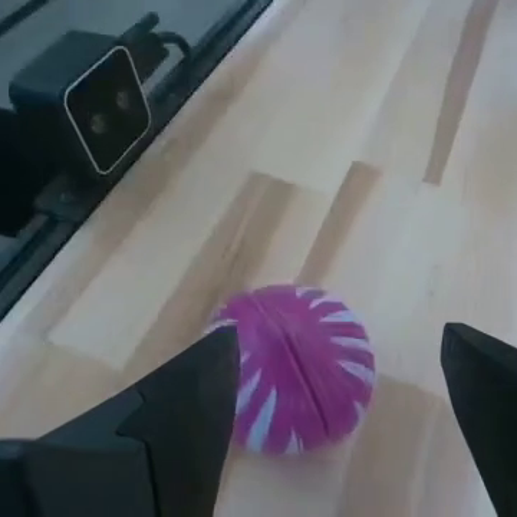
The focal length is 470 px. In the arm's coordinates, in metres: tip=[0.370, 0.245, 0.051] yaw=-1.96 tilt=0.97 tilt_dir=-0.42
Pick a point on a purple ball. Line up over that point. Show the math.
Purple ball: at (306, 378)
Going straight down, the gripper lands at: (331, 379)
Error right in the image ≈ -0.006 m
Error up in the image ≈ 0.000 m
Image right, in the arm's axes = (cos(yaw), sin(yaw)) = (cos(-1.96), sin(-1.96)) = (-0.379, -0.925)
Image up, in the arm's axes = (-sin(yaw), cos(yaw)) = (0.925, -0.379)
Move = error right * image right + error up * image up = -0.006 * (-0.379, -0.925) + 0.000 * (0.925, -0.379) = (0.002, 0.006) m
Goal = tip + move = (0.370, 0.245) + (0.002, 0.006) = (0.372, 0.251) m
Length of the move = sqrt(0.002^2 + 0.006^2) = 0.006 m
Already lined up (within 0.02 m)? 0.006 < 0.02, so yes
